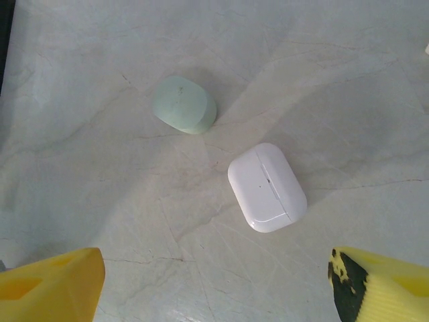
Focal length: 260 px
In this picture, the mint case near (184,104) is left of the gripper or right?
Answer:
Left
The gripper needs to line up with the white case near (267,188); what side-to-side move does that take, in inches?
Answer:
1.4 inches right
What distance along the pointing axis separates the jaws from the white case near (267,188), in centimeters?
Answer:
About 8.4 centimeters
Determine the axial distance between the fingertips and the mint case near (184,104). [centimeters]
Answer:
About 14.4 centimeters
